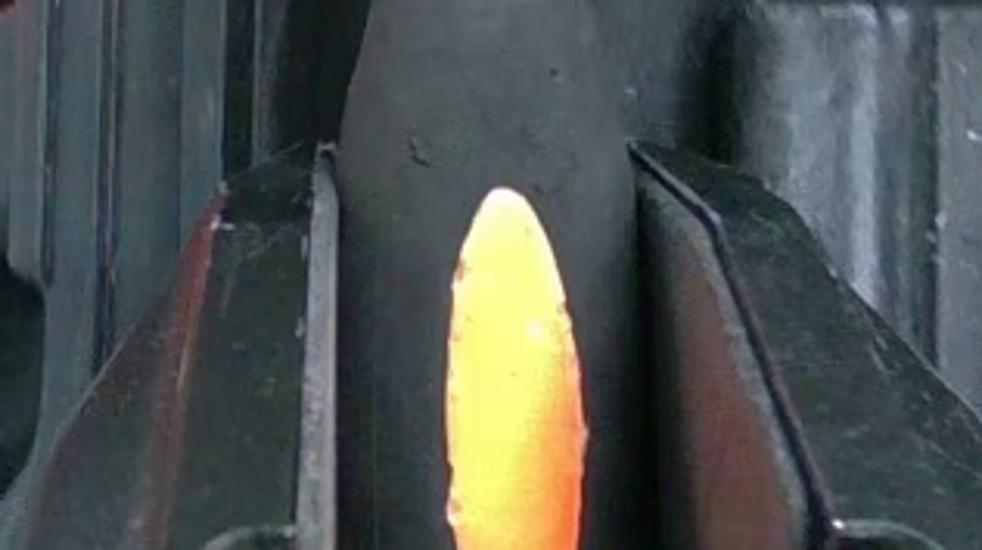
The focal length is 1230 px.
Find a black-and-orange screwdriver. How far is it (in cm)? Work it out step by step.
Position in the image: (473, 302)
Edge pixels: (346, 107), (613, 107)
Size in the image = 613 − 346 = 267 px
Actual size ≈ 1.7 cm
Depth = focal length × actual size / size in the image = 1230 × 1.7 / 267 = 7.8 cm
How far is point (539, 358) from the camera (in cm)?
7.7
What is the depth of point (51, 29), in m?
0.100
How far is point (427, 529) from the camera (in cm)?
7.7
